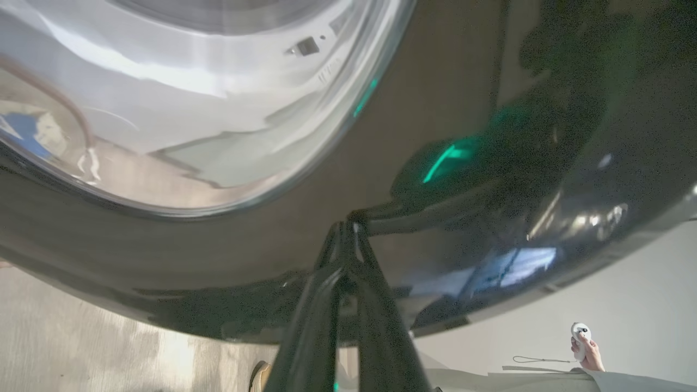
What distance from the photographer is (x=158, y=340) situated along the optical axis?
58.4 cm

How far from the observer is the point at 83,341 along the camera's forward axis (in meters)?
0.447

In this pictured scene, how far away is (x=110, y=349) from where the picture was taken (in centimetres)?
49.0

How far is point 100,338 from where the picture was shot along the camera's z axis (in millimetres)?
475

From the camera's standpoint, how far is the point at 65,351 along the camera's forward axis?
16.56 inches

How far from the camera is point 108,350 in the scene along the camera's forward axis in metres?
0.485

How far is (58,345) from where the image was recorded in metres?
0.412

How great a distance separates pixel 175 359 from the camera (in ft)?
2.023
